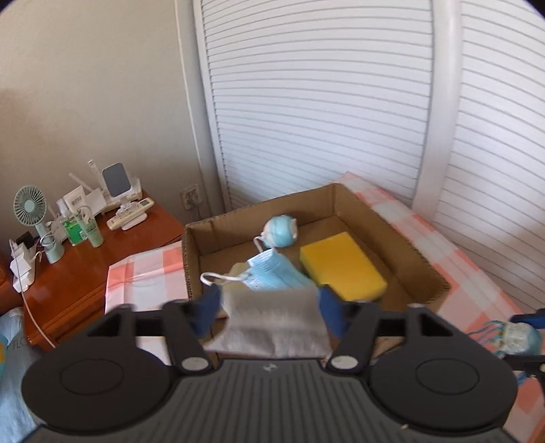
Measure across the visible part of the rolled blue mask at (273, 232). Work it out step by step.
Actual size ≈ 5.2 cm
Opposite edges: (260, 235), (297, 228)
Size in the image = √((297 - 260)² + (235 - 228)²) = 38 px
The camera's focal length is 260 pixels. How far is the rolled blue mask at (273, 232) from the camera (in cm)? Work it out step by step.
Distance from the camera = focal length · actual size / size in the image = 260 · 5.2 / 38 = 35.6 cm
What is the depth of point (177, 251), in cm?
39.5
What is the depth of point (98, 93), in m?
0.561
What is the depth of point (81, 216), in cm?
45.8
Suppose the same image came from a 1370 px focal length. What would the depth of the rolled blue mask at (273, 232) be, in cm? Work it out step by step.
Distance from the camera = focal length · actual size / size in the image = 1370 · 5.2 / 38 = 187.5 cm
